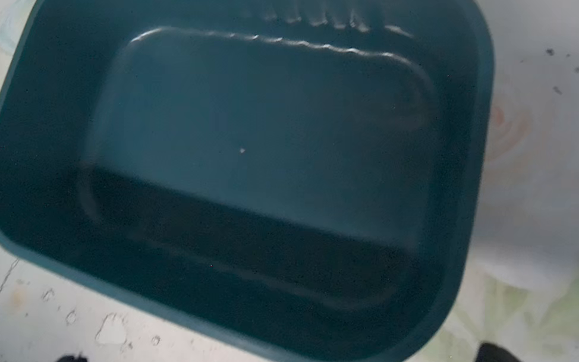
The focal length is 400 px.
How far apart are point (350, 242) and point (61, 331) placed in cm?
19.3

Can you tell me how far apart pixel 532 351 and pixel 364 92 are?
143 mm

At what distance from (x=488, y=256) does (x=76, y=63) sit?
26.3 cm

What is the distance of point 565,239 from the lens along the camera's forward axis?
7.94 inches

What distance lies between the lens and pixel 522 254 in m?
0.205

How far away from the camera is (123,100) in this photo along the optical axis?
27.2cm

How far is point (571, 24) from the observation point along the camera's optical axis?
21.3 cm

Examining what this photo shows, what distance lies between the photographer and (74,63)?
247 millimetres

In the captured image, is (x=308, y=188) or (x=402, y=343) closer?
(x=402, y=343)

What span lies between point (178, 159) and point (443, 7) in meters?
0.172

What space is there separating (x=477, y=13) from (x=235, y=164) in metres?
0.148

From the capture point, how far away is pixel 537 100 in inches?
8.37

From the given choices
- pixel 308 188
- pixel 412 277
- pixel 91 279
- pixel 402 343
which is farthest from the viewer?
pixel 308 188

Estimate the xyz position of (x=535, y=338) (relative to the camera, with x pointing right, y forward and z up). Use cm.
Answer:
(11.3, 19.9, -6.7)

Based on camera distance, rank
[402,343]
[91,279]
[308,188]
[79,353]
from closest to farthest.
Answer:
1. [402,343]
2. [91,279]
3. [308,188]
4. [79,353]

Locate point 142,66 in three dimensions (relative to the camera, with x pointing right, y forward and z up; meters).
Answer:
(-0.105, 0.273, 0.076)

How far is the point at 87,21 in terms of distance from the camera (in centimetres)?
24.5

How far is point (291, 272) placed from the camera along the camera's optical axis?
0.228 metres

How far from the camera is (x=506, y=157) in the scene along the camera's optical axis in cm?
21.2

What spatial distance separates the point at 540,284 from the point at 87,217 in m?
0.260

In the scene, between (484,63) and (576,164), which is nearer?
(484,63)

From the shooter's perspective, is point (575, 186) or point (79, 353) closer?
point (575, 186)

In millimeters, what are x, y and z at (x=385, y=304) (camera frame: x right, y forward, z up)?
(48, 213, -57)
